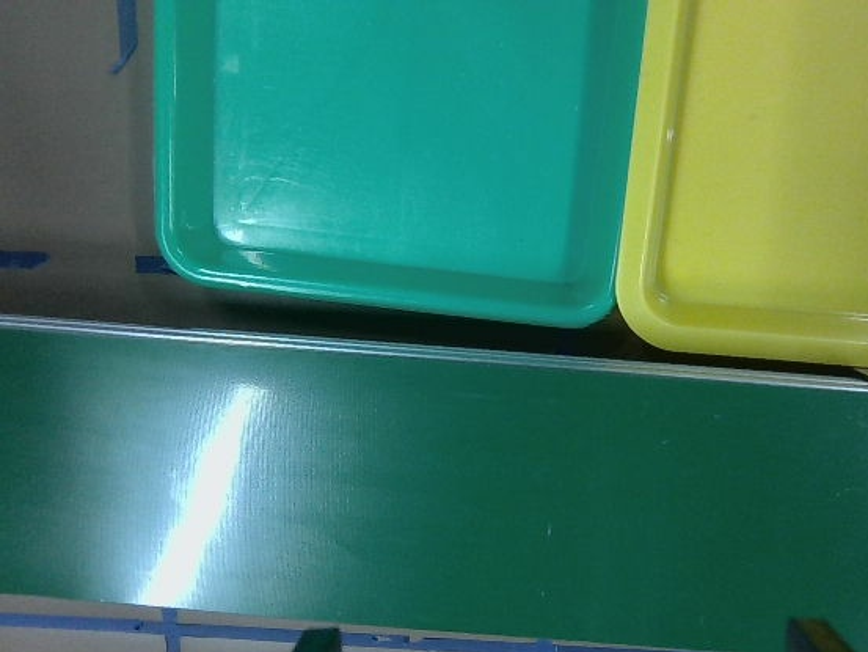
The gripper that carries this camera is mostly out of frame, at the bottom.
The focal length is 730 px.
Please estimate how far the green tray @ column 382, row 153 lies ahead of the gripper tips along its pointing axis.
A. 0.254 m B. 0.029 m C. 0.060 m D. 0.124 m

A

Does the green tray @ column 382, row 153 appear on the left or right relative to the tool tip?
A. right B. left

B

